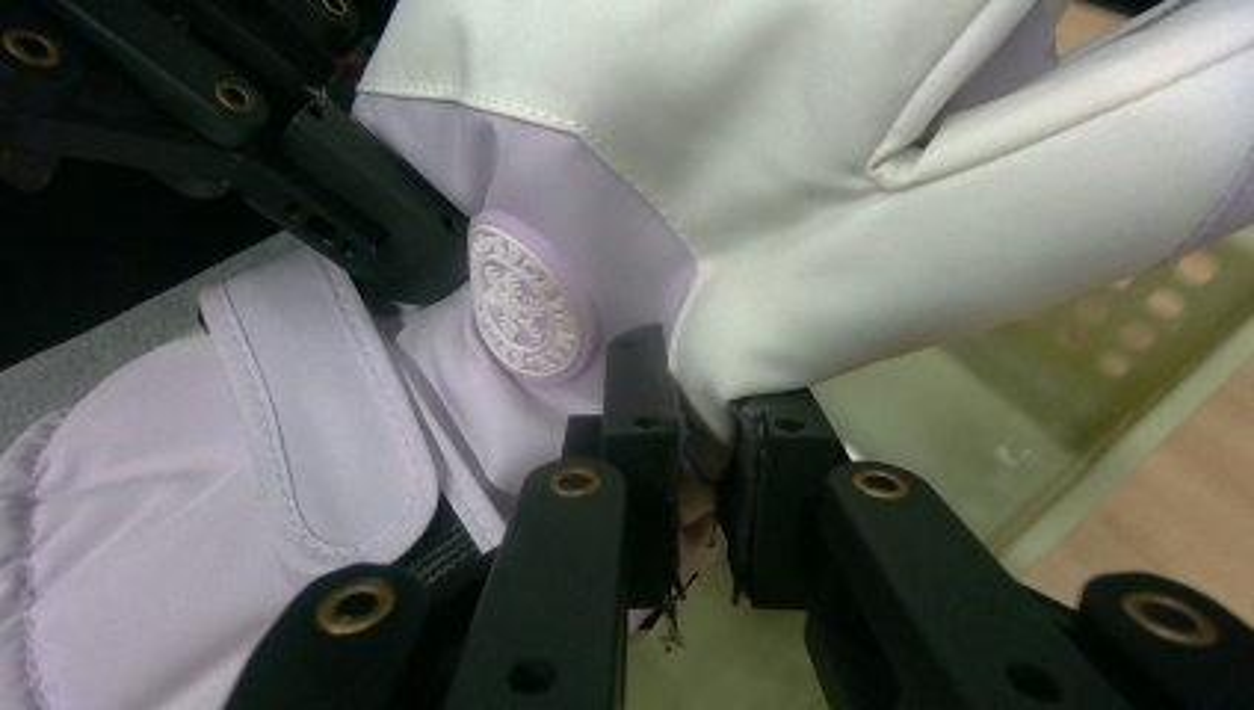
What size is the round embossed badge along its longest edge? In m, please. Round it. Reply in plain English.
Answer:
End to end, the round embossed badge spans about 0.02 meters.
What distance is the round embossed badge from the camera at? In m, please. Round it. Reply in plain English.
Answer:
From the viewpoint of this photo, the round embossed badge is 0.10 meters away.
